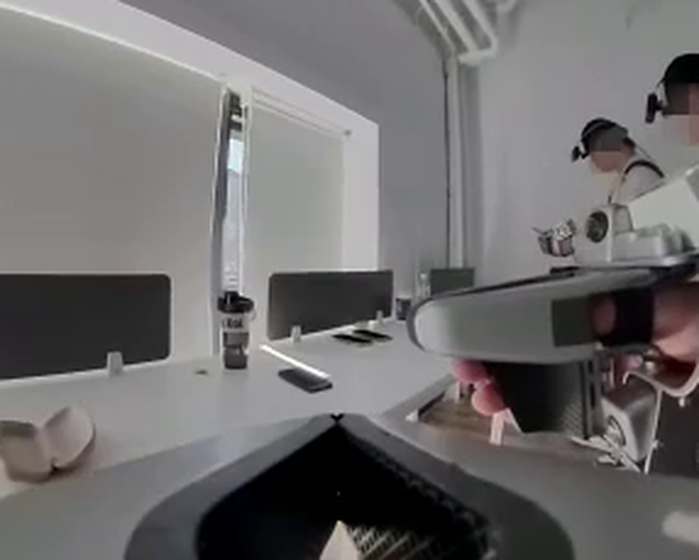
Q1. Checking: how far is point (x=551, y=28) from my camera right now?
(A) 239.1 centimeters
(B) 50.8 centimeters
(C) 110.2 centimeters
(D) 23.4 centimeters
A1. A

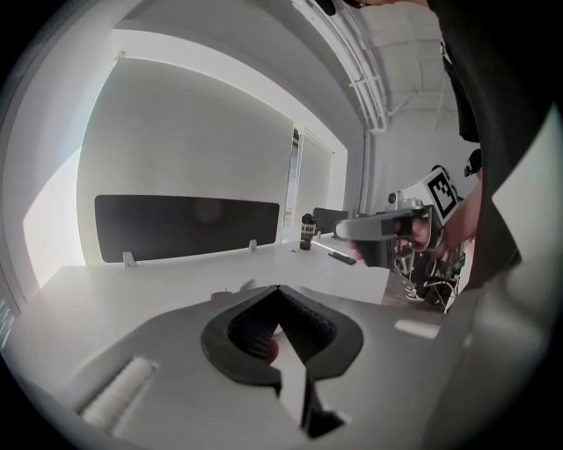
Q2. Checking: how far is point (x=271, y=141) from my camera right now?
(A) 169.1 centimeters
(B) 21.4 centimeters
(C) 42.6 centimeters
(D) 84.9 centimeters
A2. D

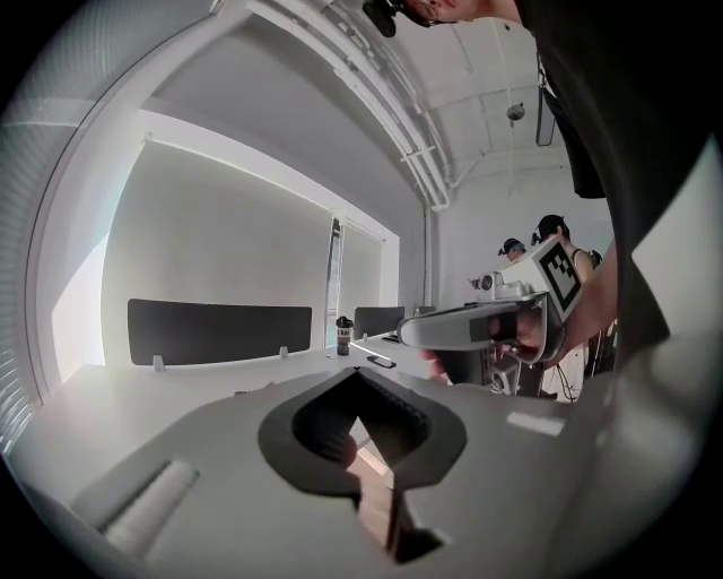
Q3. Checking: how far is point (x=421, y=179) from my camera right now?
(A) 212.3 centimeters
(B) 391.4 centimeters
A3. A

